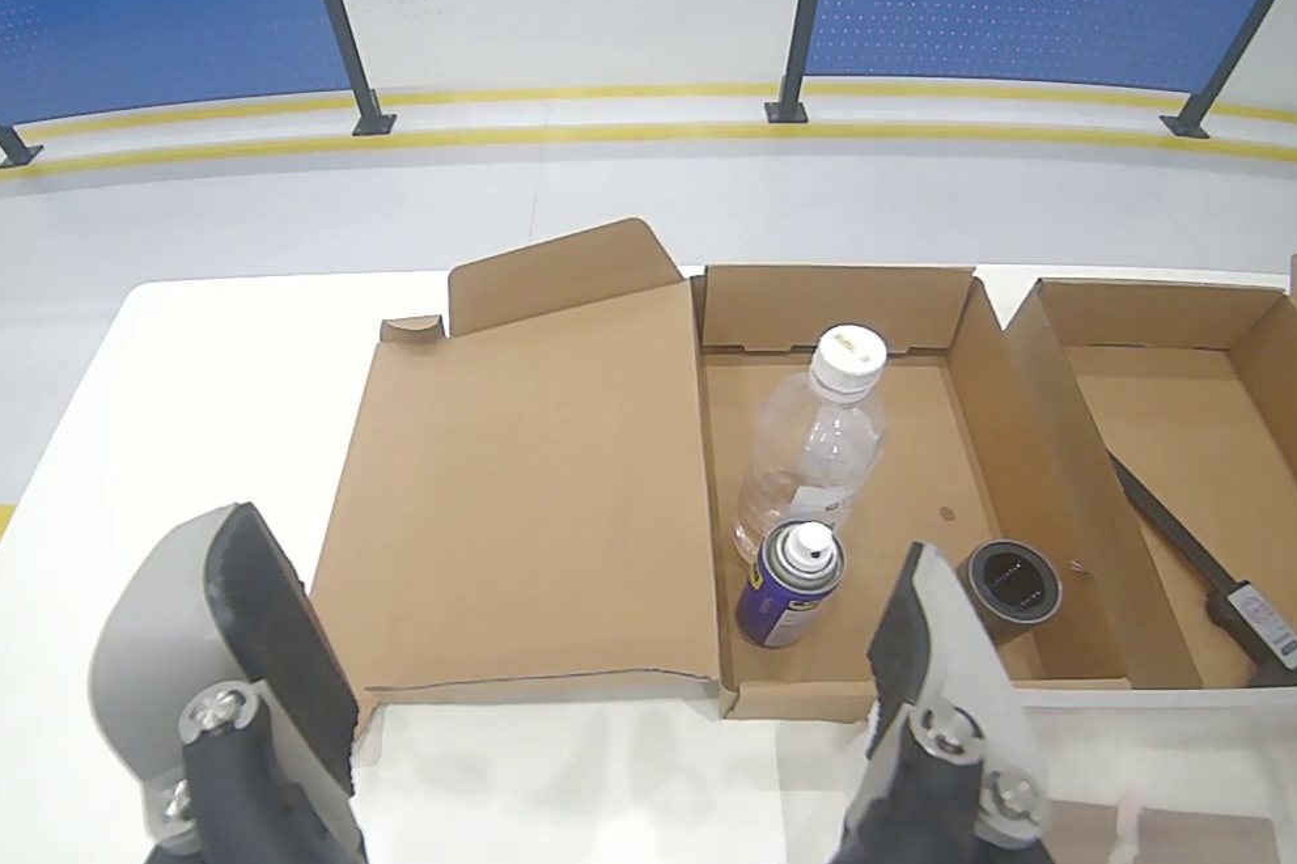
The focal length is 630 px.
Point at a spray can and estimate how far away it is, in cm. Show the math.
Location: (789, 581)
Opposite edges: (751, 570), (827, 599)
Size in the image = √((827 - 751)² + (599 - 570)²) = 81 px
Real size ≈ 4.0 cm
Depth = focal length · real size / size in the image = 630 · 4.0 / 81 = 31.1 cm
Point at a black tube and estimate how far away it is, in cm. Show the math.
Location: (1014, 581)
Opposite edges: (991, 540), (1034, 626)
Size in the image = √((1034 - 991)² + (626 - 540)²) = 96 px
Real size ≈ 5.0 cm
Depth = focal length · real size / size in the image = 630 · 5.0 / 96 = 32.8 cm
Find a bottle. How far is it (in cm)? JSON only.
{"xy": [812, 449], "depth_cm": 30.7}
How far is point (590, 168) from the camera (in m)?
2.043
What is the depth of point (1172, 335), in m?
0.491
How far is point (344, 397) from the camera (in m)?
0.514
